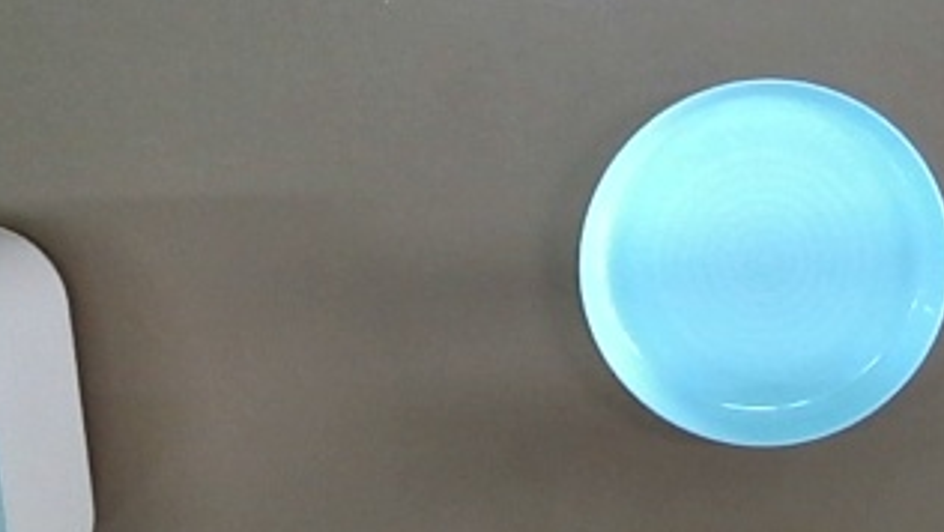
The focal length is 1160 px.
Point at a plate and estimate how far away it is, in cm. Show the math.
Pixel: (769, 255)
Opposite edges: (635, 393), (897, 131)
Size in the image = √((897 - 635)² + (393 - 131)²) = 371 px
Real size ≈ 18.3 cm
Depth = focal length × real size / size in the image = 1160 × 18.3 / 371 = 57.2 cm
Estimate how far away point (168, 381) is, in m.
0.60
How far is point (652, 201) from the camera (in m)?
0.58
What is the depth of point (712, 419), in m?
0.58
